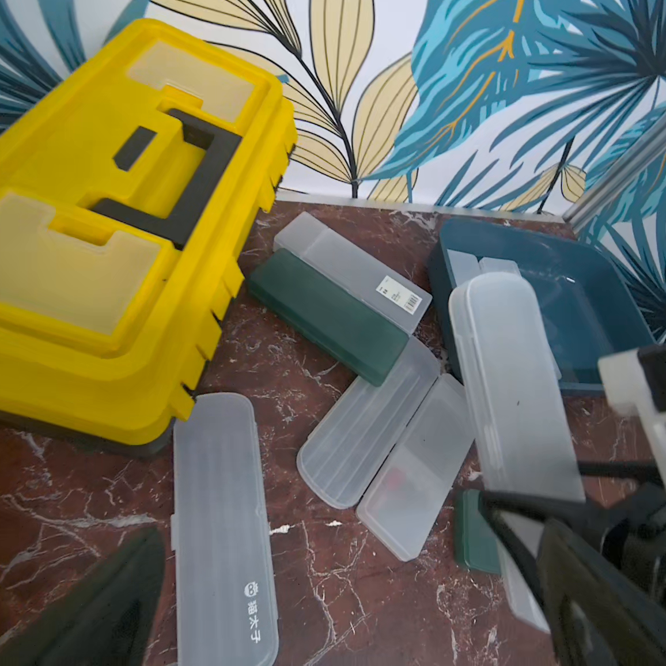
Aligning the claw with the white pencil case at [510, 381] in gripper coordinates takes 11 centimetres right and 7 centimetres down.
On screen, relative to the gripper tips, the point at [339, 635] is lower.
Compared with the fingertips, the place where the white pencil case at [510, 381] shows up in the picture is higher.
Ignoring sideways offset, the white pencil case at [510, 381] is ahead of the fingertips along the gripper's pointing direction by 16 centimetres.
